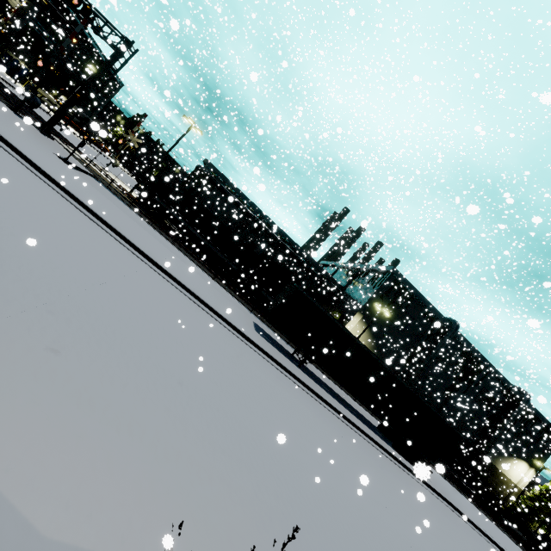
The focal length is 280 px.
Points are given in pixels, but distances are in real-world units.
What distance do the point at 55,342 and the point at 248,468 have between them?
4.01 meters

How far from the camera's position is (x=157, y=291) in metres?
9.94

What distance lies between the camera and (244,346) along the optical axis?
1249 centimetres

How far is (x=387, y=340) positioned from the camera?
39.2 metres

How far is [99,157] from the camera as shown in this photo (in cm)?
4425

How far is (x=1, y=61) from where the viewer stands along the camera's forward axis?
41094 millimetres

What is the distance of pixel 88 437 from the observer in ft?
10.9

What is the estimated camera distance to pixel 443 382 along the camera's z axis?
41000 mm

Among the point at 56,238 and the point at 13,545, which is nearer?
the point at 13,545

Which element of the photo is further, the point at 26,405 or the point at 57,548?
the point at 26,405

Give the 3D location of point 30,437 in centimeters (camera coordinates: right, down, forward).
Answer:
(-254, 169, 286)

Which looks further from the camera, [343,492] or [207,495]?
[343,492]

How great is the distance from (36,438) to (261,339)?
501 inches

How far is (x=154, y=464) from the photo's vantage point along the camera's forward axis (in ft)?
12.2

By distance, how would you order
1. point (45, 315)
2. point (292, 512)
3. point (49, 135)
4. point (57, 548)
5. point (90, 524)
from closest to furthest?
point (57, 548) < point (90, 524) < point (45, 315) < point (292, 512) < point (49, 135)

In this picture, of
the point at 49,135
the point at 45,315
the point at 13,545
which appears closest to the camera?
the point at 13,545

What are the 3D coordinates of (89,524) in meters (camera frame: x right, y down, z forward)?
(-1.77, 2.38, 2.63)

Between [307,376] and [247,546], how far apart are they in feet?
43.5

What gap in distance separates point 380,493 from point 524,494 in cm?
5908

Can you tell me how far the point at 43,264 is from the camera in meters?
5.80

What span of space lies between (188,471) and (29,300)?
3754 millimetres

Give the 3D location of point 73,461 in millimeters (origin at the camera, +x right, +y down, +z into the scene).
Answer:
(-2180, 2013, 2975)

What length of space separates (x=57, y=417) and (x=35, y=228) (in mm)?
5771
